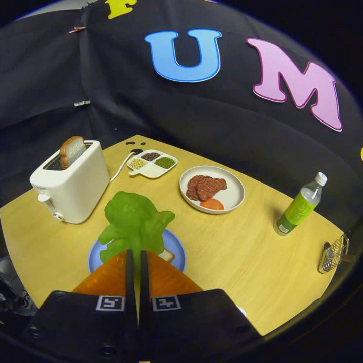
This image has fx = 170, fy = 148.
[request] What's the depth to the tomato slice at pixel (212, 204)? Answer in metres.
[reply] 0.452 meters
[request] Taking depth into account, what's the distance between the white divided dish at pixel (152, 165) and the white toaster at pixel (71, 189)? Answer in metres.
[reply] 0.318 meters
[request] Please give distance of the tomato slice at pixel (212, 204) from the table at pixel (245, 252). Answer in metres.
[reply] 0.177 meters
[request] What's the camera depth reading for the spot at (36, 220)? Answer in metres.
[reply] 0.331 meters
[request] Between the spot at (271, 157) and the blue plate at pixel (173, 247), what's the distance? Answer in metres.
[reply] 0.486 meters
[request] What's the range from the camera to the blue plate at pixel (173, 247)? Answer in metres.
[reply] 0.329 meters
